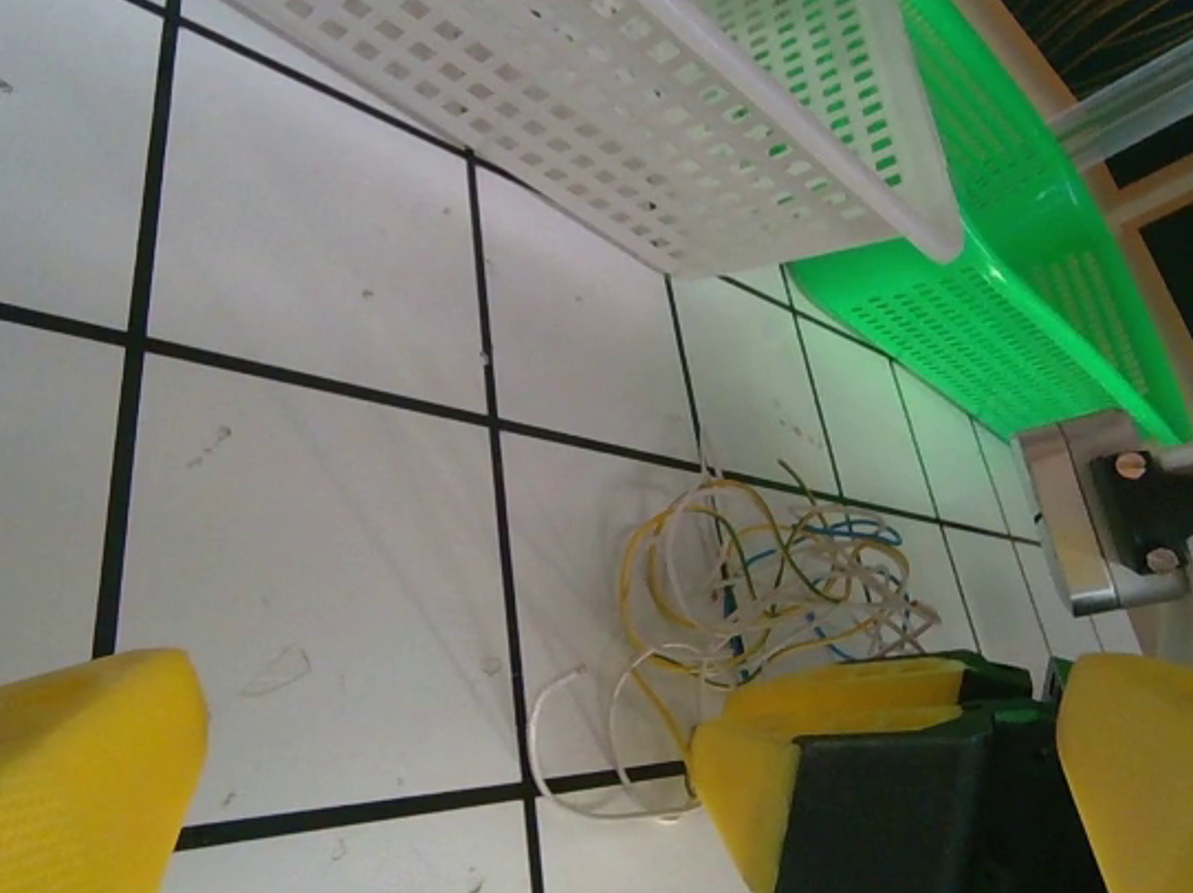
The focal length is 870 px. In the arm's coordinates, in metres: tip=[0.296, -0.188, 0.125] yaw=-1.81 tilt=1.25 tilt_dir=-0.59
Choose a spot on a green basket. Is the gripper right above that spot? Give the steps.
Green basket: at (1033, 331)
Spot straight below the gripper: (175, 822)
Gap right in the image ≈ 0.320 m
Gap up in the image ≈ 0.253 m
Image right, in the arm's axes = (cos(yaw), sin(yaw)) = (cos(-1.81), sin(-1.81)) = (-0.237, -0.972)
Image up, in the arm's axes = (-sin(yaw), cos(yaw)) = (0.972, -0.237)
Move = gap right · image right + gap up · image up = 0.320 · (-0.237, -0.972) + 0.253 · (0.972, -0.237) = (0.170, -0.371) m
New position = tip + move = (0.296, -0.188) + (0.170, -0.371) = (0.466, -0.559) m
Distance to move = √(0.170² + (-0.371)²) = 0.408 m
Lined up (within 0.02 m)? 0.408 ≥ 0.02, so no
